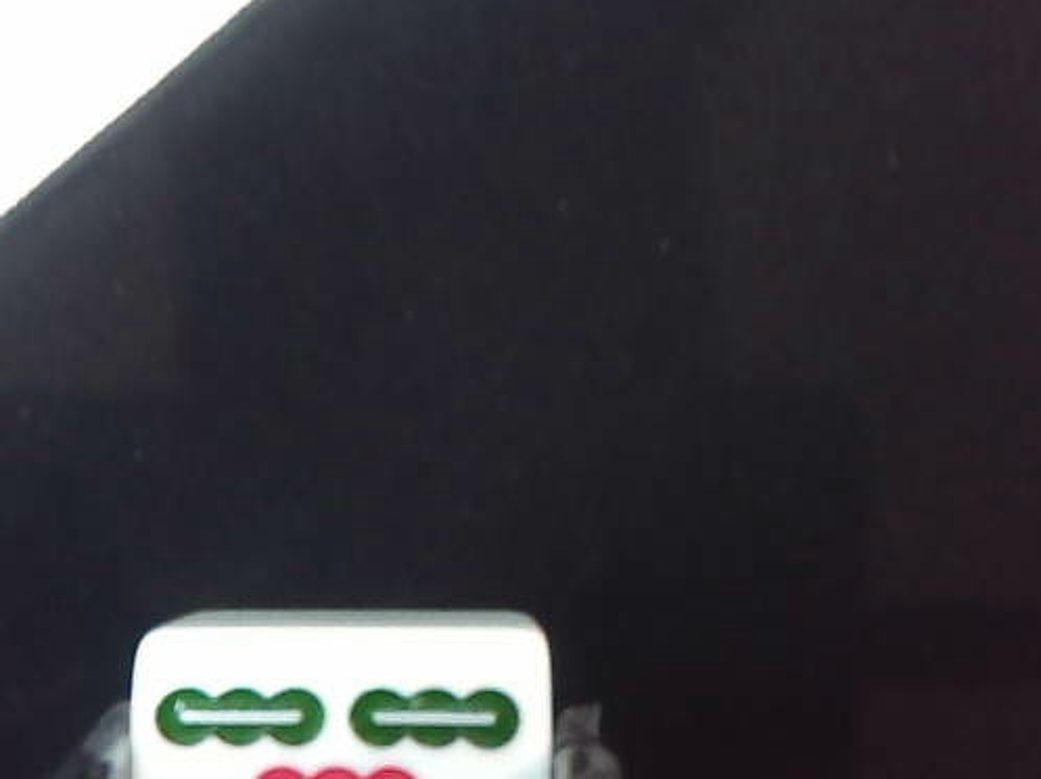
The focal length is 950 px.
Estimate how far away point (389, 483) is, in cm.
12.4
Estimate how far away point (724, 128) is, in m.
0.12
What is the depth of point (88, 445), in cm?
12.3
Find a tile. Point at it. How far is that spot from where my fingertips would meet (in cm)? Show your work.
Where the fingertips would meet: at (343, 760), depth: about 9.5 cm
Tile: at (337, 754), depth: about 10.1 cm
Forward = object depth - fingertip depth = 10.1 - 9.5 = 0.6 cm
Right of the fingertips: about -0.1 cm
Down from the fingertips: about 0.2 cm
Total distance = sqrt(forward^2 + right^2 + down^2) = sqrt(0.6^2 + (-0.1)^2 + 0.2^2) = 0.6 cm
